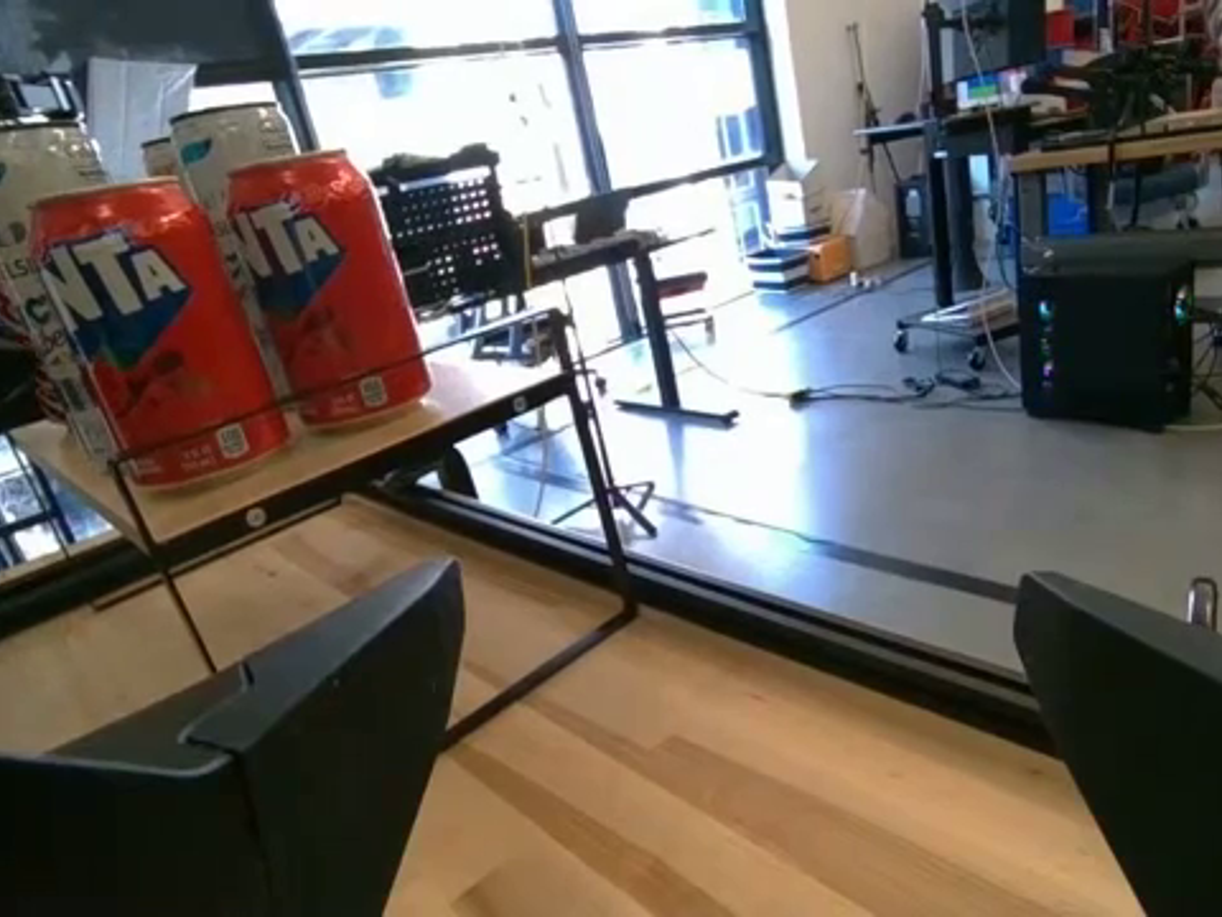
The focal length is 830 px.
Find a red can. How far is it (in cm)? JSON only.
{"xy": [126, 255], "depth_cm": 31.2}
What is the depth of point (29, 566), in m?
0.683
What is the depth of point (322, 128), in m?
3.548
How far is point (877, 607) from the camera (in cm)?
204.8
